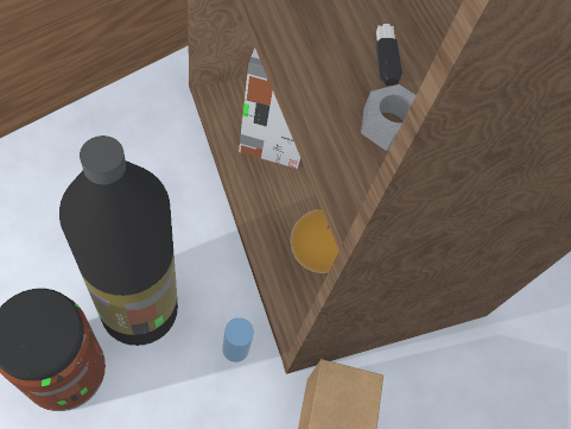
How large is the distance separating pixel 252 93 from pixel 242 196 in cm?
13.5

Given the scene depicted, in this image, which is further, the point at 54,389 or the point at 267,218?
the point at 267,218

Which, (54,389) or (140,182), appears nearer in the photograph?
(140,182)

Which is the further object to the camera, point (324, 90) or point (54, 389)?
point (54, 389)

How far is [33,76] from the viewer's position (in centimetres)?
89.1

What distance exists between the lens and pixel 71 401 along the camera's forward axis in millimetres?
587

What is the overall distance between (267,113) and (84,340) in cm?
32.4

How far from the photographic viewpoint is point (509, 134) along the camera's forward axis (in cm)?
31.6

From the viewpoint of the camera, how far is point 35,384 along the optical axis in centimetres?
51.2

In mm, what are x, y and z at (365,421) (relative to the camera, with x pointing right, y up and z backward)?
(72, -190, -573)

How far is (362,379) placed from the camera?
0.591 metres

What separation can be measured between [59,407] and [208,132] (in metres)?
0.380

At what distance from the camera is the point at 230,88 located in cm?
83.1

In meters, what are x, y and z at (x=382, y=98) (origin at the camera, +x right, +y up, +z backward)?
(0.067, 0.082, -0.442)

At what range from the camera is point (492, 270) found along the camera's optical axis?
548 millimetres

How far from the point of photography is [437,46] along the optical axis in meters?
0.499

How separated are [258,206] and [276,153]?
0.230 ft
